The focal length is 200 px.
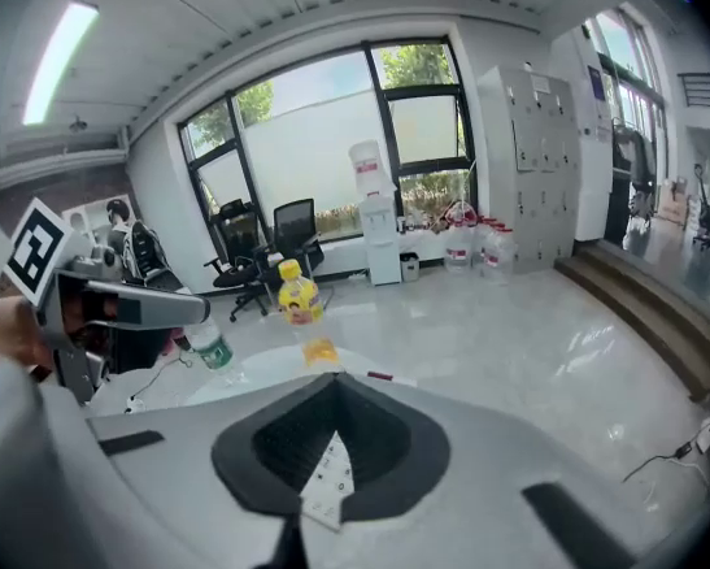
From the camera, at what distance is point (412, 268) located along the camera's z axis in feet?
6.33

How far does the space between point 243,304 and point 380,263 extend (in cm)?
168.5

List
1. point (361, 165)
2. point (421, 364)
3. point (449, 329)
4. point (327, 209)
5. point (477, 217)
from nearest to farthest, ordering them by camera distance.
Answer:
point (421, 364) → point (449, 329) → point (361, 165) → point (477, 217) → point (327, 209)

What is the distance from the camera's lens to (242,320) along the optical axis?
6.385 feet

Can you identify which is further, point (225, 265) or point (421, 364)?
point (225, 265)

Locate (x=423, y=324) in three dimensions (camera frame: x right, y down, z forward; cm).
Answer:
(51.7, 29.7, 143.0)

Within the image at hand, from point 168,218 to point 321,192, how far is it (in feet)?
7.67

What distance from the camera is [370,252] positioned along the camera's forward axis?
1.88 meters

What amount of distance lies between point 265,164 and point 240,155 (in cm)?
36.5

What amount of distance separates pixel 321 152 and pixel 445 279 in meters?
2.00

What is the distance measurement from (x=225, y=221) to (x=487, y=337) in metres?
2.88

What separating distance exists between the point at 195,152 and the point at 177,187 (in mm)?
604

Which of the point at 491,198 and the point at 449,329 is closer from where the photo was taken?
the point at 449,329

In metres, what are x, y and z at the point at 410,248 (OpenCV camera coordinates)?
(0.625, -0.394, 2.132)

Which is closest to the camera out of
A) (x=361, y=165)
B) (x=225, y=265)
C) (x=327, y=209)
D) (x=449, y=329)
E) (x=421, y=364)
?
(x=421, y=364)

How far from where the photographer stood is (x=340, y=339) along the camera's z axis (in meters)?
1.45

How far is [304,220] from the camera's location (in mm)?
1775

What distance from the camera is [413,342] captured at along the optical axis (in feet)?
4.26

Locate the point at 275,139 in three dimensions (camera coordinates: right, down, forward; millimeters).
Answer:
(-938, -1775, 1922)

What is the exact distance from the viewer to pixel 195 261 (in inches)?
93.05

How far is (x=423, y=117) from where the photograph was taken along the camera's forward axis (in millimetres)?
1749

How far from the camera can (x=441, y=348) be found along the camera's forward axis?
1.19 meters

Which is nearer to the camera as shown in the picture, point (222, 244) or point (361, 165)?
point (361, 165)
